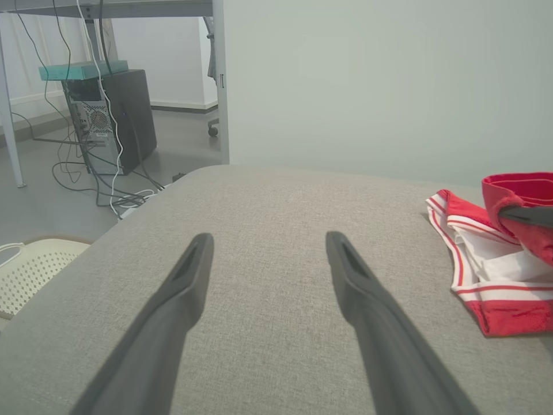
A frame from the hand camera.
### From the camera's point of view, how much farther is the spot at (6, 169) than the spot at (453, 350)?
131.0 cm

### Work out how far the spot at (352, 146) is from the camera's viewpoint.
80.1 cm

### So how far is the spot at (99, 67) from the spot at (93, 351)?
136.5 cm

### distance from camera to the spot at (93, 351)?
20.6 cm

